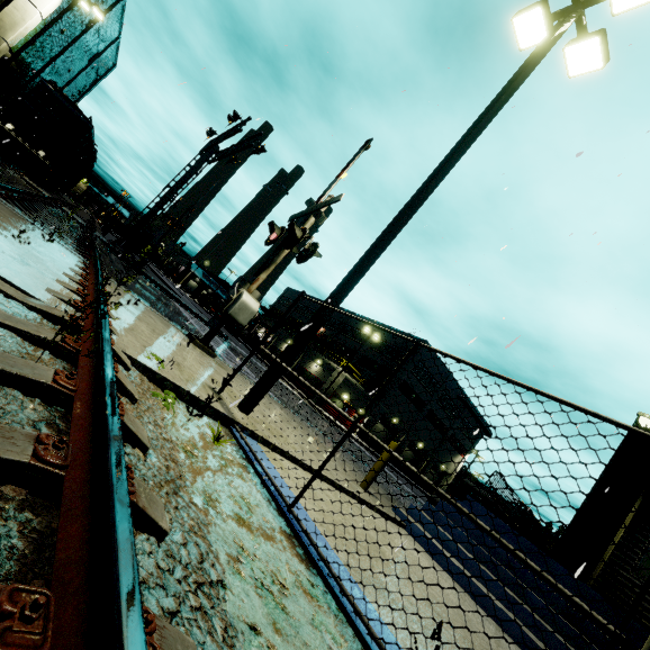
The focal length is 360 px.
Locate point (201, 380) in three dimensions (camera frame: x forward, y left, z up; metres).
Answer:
(5.40, 1.85, -0.84)

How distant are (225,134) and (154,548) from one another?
21.8 metres

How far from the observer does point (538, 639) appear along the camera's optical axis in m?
5.64

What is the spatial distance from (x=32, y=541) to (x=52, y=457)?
31 cm

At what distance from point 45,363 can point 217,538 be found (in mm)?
1606

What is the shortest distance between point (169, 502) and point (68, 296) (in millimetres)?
3019

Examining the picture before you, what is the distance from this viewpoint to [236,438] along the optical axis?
4.44 metres

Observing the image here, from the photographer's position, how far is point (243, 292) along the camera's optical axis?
861 cm

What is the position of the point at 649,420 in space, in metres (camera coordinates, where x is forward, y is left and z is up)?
(10.19, -9.30, -2.73)

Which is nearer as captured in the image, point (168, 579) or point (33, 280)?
point (168, 579)

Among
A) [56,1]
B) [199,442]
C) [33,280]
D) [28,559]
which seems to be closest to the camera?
[28,559]

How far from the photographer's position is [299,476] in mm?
4968

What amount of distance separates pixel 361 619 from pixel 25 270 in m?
4.52

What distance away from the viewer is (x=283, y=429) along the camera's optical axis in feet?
23.0

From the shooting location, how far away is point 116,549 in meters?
0.99

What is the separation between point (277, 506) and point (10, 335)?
2541 mm

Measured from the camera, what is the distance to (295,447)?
20.1 feet

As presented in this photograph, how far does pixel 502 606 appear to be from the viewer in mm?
5956

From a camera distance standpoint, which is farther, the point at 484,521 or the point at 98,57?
the point at 98,57

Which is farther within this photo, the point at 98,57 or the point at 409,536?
the point at 98,57

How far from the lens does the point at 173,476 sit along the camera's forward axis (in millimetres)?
2437

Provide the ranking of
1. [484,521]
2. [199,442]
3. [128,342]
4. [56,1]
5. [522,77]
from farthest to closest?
[56,1], [484,521], [522,77], [128,342], [199,442]

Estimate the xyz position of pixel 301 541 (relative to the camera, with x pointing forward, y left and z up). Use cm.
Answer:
(301, 20, -185)
